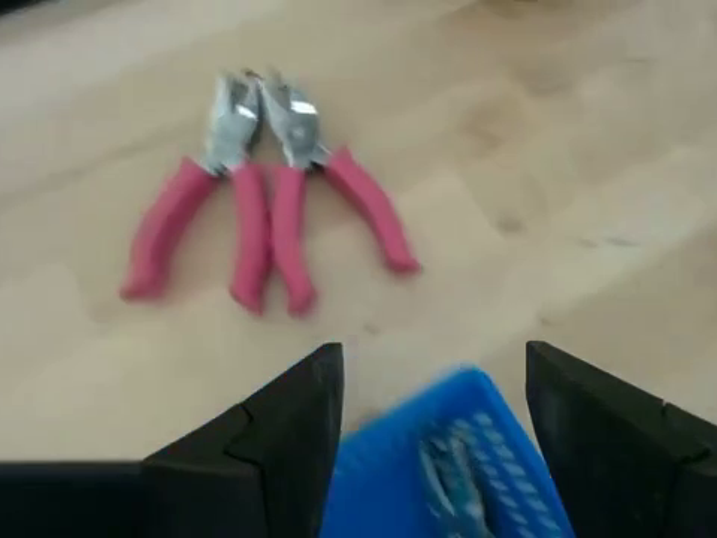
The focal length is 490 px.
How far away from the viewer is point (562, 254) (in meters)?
0.244

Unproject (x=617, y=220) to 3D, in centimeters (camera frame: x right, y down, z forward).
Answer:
(13.9, -2.6, 25.1)

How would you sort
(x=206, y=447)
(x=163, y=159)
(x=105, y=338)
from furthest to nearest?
(x=163, y=159)
(x=105, y=338)
(x=206, y=447)

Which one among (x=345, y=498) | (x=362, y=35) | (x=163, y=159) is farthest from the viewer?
(x=362, y=35)

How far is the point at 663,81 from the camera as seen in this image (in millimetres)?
279

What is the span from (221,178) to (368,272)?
0.295ft

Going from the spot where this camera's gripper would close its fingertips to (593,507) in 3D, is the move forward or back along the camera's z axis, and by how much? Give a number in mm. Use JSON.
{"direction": "back", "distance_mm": 34}

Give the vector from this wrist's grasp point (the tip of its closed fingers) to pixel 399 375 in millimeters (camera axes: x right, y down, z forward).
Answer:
(3, 30, 117)

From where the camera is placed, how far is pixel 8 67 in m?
0.277

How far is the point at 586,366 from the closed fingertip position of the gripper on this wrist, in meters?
0.033

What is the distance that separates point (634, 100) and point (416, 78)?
0.129 metres

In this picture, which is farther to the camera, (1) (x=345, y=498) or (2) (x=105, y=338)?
(2) (x=105, y=338)

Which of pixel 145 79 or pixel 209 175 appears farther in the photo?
pixel 145 79

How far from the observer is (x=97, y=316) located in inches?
9.21

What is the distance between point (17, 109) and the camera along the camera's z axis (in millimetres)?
268

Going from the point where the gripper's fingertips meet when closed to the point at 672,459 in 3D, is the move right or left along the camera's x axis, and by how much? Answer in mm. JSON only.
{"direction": "right", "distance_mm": 22}

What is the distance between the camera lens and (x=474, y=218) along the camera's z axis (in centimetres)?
25.0

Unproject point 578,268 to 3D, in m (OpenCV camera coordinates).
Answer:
(0.114, 0.000, 0.242)

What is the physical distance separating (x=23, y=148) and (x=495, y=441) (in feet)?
0.894

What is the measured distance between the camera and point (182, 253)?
0.799 ft

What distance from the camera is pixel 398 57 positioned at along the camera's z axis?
282 millimetres

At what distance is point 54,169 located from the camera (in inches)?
10.13

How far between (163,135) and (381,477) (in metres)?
0.206

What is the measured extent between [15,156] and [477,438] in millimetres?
267

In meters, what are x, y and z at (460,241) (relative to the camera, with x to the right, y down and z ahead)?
(0.053, -0.014, 0.246)

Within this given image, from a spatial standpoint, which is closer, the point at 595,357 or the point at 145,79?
the point at 595,357

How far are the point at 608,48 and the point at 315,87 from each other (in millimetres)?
180
